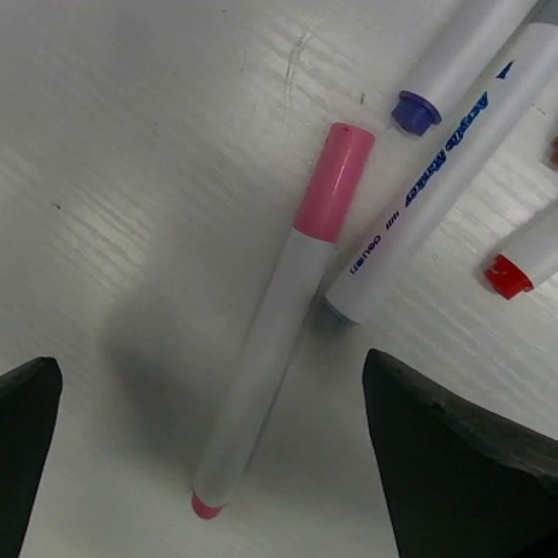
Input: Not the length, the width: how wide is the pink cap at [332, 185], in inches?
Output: 0.5
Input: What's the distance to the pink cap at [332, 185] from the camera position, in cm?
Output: 15.0
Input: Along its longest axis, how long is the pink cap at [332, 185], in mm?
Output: 31
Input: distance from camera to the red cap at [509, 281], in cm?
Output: 14.8
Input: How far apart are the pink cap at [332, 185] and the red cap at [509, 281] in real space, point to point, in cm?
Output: 5.3
